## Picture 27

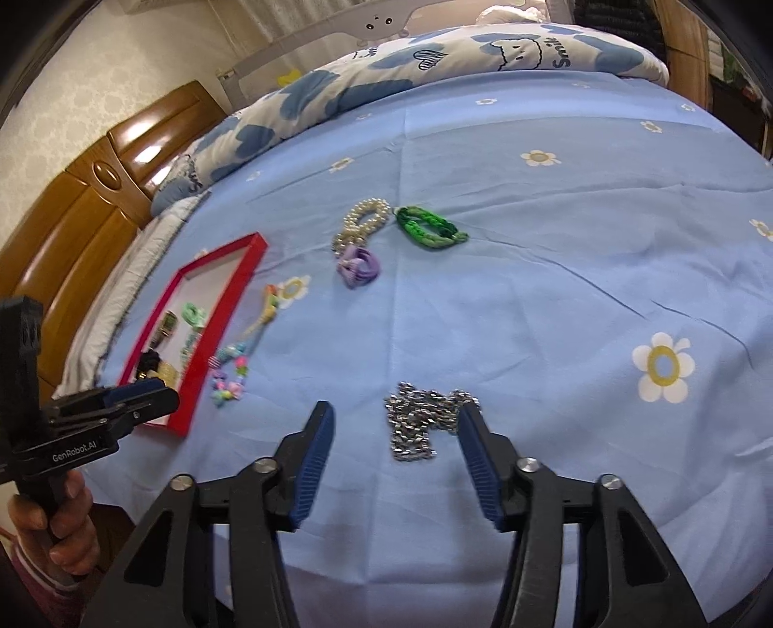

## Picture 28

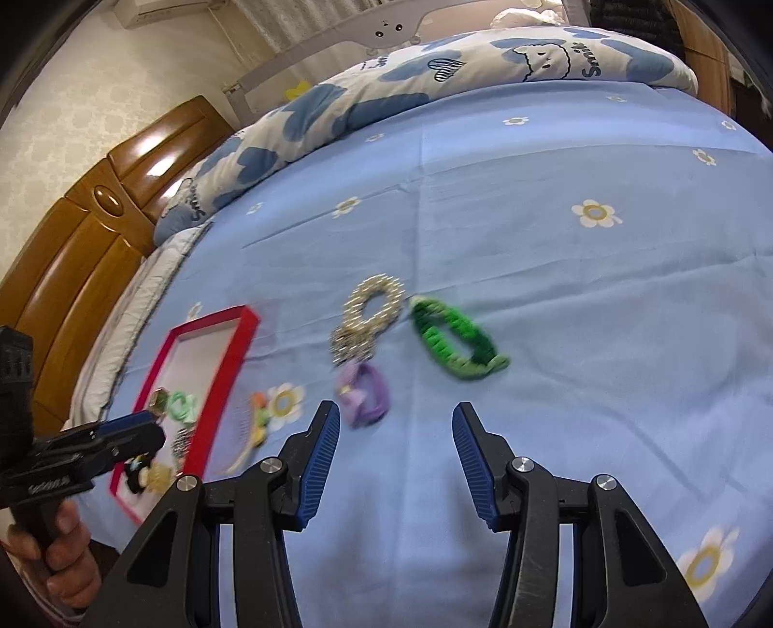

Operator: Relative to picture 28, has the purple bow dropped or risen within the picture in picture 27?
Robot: Risen
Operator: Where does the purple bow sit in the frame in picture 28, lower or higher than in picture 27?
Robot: Lower
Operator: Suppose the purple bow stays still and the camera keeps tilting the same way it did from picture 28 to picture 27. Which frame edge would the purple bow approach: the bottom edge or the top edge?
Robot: The top edge
